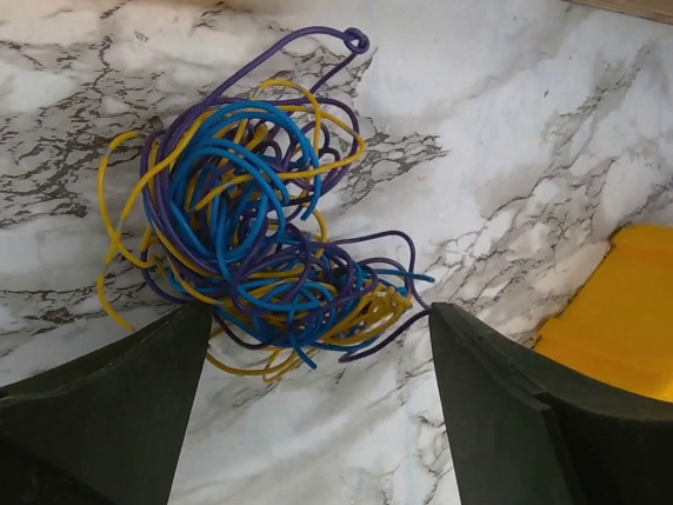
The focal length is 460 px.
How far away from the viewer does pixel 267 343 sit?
0.141 m

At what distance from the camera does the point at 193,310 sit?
0.132 meters

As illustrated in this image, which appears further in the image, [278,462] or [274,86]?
[278,462]

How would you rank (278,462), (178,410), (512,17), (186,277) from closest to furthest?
(178,410)
(186,277)
(278,462)
(512,17)

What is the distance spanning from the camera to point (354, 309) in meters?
0.142

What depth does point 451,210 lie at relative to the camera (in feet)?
0.733

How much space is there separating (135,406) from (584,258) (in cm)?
28.6

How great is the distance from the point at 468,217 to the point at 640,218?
0.588 ft

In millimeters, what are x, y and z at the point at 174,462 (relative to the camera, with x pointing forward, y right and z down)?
(110, -39, 50)

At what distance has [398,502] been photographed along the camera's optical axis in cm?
23.7

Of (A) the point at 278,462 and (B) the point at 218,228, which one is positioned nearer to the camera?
(B) the point at 218,228

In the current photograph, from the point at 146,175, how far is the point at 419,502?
220mm

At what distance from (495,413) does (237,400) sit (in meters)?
0.120

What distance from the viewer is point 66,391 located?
2.98 inches

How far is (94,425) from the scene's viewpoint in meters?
0.075

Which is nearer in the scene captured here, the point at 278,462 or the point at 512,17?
the point at 278,462

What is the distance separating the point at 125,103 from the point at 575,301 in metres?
0.275

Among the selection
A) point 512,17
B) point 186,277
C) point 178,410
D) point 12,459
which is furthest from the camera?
point 512,17

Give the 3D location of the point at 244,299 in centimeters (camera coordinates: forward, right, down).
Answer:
(13.0, -2.6, 1.3)

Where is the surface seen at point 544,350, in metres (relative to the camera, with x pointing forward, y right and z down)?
(0.280, 0.128, 0.060)

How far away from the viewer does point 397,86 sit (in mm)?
195

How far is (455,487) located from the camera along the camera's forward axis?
0.261 m

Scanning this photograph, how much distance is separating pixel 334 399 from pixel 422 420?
6.0 cm
